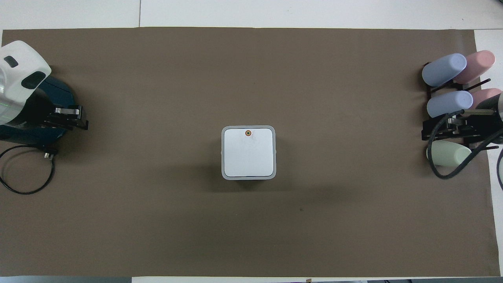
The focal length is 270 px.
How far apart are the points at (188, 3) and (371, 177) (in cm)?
83.1
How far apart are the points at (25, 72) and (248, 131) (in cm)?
48.3
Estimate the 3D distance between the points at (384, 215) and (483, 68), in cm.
50.7
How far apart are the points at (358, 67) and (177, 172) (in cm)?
67.9
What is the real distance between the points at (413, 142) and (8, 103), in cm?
97.0
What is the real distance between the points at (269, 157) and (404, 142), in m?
0.455
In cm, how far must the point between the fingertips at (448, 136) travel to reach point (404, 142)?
34.1
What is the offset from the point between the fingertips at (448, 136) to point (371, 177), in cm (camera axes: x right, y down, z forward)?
-0.9, 12.1, 31.8
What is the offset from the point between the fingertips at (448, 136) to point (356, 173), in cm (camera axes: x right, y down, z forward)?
-5.5, 11.1, 31.9
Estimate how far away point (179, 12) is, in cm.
91.1
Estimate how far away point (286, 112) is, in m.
0.873
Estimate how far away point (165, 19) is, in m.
0.908
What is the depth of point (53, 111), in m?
0.463
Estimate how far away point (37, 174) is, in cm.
84.7
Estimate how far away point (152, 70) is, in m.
0.886
